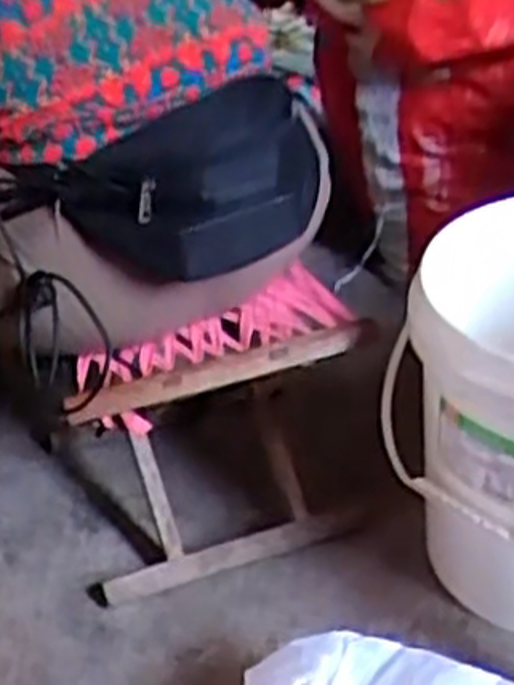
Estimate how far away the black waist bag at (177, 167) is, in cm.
99.2
